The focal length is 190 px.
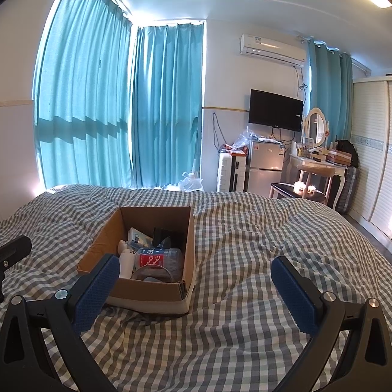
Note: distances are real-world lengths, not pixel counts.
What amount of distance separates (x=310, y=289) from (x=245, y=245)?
0.402 metres

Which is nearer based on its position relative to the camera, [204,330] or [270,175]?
[204,330]

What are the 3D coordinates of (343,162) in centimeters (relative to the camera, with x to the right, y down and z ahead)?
(186.8, -44.7, 178.4)

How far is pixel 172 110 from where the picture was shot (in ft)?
7.295

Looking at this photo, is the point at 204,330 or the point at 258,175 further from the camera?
the point at 258,175

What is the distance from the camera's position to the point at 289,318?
200mm

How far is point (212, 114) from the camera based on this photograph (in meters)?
2.160

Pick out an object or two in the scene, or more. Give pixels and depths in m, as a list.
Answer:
- box [151, 291]: 0.239 m

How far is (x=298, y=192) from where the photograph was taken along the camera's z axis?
5.134ft

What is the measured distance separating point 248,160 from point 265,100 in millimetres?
831

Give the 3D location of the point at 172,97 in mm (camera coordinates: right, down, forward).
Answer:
(-305, -1280, 2157)

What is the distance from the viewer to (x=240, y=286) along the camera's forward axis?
0.318 meters

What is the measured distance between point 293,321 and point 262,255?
0.711 feet

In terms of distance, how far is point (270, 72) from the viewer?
1.878 metres

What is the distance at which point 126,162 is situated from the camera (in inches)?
89.39

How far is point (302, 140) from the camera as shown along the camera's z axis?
2069 millimetres

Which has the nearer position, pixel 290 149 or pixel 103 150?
pixel 103 150

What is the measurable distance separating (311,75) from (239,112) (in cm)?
126.2
